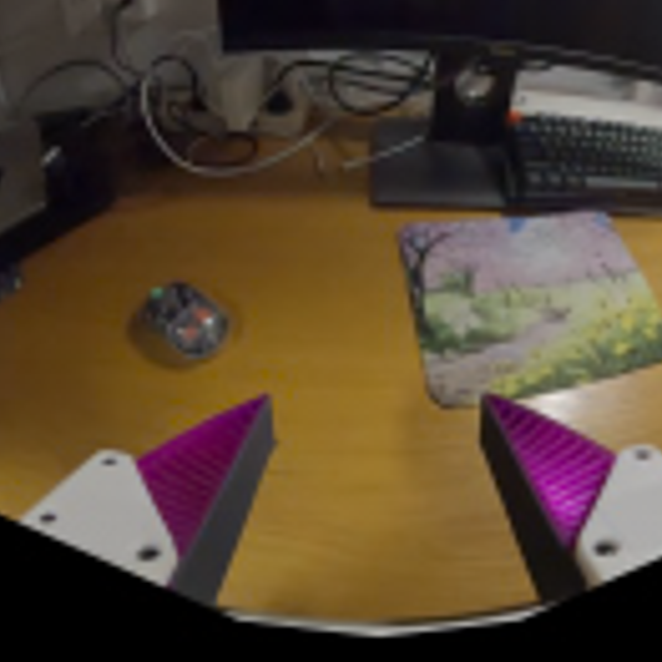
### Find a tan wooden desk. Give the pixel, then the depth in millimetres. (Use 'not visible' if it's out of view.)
column 295, row 371, 378mm

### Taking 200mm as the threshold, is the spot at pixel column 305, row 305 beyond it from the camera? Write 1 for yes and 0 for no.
1

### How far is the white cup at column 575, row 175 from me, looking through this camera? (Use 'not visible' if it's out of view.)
not visible

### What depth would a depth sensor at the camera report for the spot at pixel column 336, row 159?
545mm

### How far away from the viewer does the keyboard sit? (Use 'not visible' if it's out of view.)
434mm

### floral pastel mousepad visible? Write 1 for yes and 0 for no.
1

